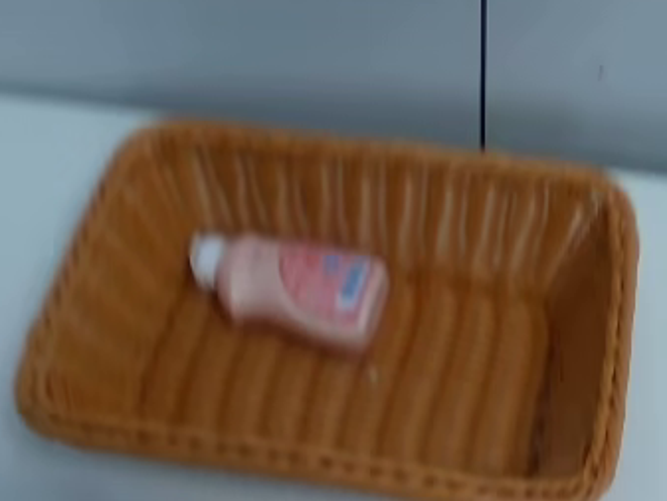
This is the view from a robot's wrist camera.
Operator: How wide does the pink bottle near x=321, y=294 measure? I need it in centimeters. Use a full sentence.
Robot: The pink bottle near x=321, y=294 is approximately 4.7 cm in width.
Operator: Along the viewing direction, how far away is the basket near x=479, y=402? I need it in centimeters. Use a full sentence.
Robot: The depth of the basket near x=479, y=402 is 64.9 cm.
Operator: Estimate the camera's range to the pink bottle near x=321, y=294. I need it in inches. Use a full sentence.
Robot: The distance between the lens and the pink bottle near x=321, y=294 is 25.8 in.
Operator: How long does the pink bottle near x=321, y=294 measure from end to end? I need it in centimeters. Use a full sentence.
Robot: A ruler laid along the pink bottle near x=321, y=294 would read about 11.3 cm.
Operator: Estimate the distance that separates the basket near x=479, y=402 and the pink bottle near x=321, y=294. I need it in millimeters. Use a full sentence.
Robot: The distance from the basket near x=479, y=402 to the pink bottle near x=321, y=294 is 104 mm.
